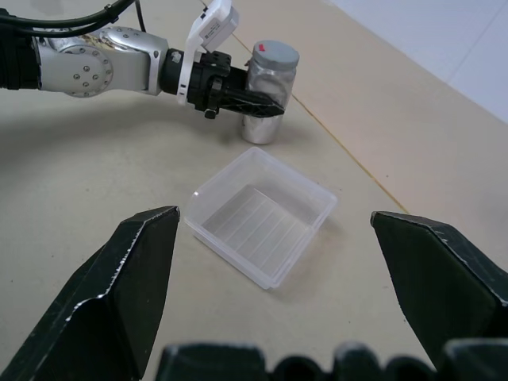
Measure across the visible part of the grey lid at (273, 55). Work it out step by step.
True size ≈ 4.9 cm
Edge pixels: (252, 55), (298, 55)
Apparent size = 298 - 252 = 46 px
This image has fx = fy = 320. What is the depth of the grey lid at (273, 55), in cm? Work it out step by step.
Depth = focal length · true size / apparent size = 320 · 4.9 / 46 = 34.1 cm
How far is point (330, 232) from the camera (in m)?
0.316
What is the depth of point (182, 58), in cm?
32.1
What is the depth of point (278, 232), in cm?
30.2
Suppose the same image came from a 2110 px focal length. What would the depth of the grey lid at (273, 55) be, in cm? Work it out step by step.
Depth = focal length · true size / apparent size = 2110 · 4.9 / 46 = 224.8 cm
